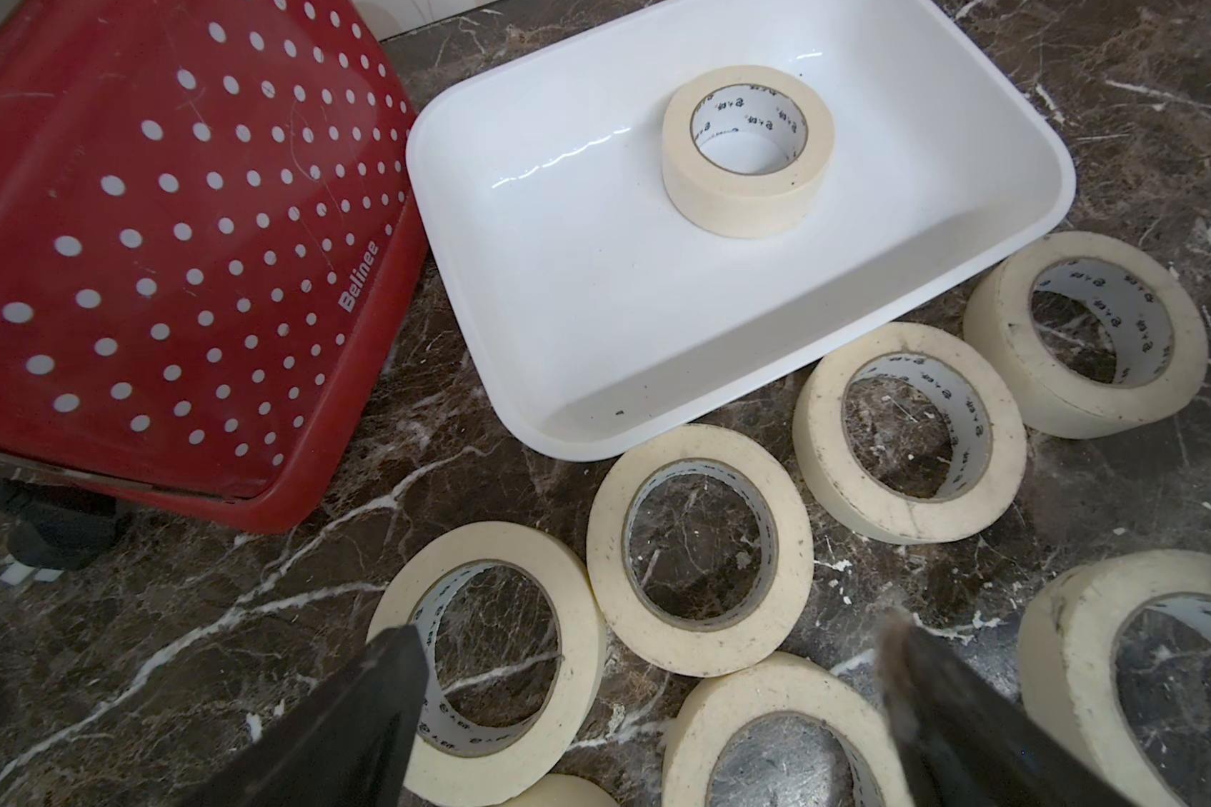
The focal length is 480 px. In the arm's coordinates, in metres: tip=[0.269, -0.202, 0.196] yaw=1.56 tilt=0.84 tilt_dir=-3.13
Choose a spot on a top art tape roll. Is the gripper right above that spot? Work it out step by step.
Top art tape roll: pixel (745, 123)
Going straight down, the gripper lands at: (659, 607)
Offset right in the image ≈ 0.067 m
Offset up in the image ≈ 0.315 m
Image right, in the arm's axes = (cos(yaw), sin(yaw)) = (cos(1.56), sin(1.56)) = (0.011, 1.000)
Image up, in the arm's axes = (-sin(yaw), cos(yaw)) = (-1.000, 0.011)
Move = offset right × image right + offset up × image up = 0.067 × (0.011, 1.000) + 0.315 × (-1.000, 0.011) = (-0.314, 0.070) m
Target = tip + move = (0.269, -0.202) + (-0.314, 0.070) = (-0.045, -0.132) m
Length of the move = √((-0.314)² + 0.070²) = 0.322 m
Lined up (within 0.02 m)? 0.322 ≥ 0.02, so no
